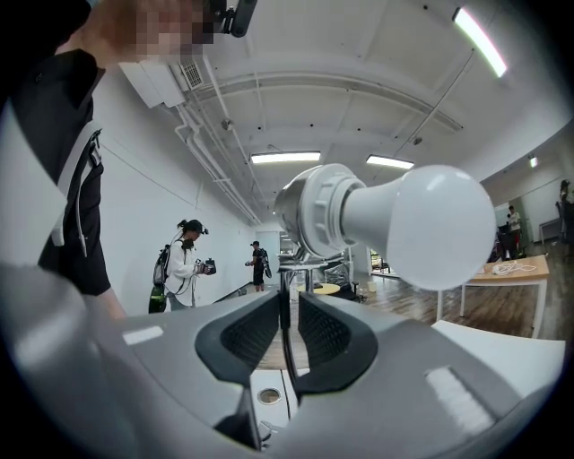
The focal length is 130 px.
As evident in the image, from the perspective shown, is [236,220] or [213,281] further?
[236,220]

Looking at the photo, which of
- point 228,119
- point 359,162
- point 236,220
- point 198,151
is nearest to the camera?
point 228,119

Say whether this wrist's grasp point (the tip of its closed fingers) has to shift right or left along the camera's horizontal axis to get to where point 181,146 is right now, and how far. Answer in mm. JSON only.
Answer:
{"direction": "left", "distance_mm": 1972}

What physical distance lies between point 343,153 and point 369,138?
2.522 ft

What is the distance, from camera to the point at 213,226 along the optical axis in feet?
9.977

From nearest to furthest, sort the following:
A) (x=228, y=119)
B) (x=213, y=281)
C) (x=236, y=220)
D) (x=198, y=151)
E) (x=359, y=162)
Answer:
(x=228, y=119), (x=198, y=151), (x=213, y=281), (x=359, y=162), (x=236, y=220)

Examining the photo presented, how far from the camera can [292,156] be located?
2156 millimetres

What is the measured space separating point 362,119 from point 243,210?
4.103m

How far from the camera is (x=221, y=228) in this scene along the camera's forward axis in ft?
11.377

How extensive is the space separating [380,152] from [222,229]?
4.814 m

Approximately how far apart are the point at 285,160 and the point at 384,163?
1.945m

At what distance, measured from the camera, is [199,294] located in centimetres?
222.4

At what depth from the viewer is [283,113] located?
2034mm

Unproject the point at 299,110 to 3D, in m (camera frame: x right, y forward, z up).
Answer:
(0.166, 1.983, 2.097)

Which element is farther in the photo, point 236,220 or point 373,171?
point 236,220

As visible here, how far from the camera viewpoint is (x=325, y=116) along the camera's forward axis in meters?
2.089

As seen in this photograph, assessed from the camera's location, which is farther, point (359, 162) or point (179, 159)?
point (359, 162)

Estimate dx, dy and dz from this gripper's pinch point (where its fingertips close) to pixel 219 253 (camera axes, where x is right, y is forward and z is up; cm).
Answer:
(-183.2, 311.7, -64.8)

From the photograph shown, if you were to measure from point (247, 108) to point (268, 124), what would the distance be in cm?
50.6

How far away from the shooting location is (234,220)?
444.7cm

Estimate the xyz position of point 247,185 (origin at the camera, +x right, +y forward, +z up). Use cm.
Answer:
(-149.9, 446.5, 144.7)

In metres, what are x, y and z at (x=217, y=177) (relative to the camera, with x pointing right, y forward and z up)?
(-1.496, 2.485, 1.021)

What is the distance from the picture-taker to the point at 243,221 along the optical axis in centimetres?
524.5

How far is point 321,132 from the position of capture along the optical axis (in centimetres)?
249.0

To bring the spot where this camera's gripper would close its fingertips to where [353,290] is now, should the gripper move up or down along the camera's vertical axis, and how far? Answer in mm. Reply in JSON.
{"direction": "down", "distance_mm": 1132}

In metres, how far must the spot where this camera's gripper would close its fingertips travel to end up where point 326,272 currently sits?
2.586

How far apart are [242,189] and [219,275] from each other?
114.95 inches
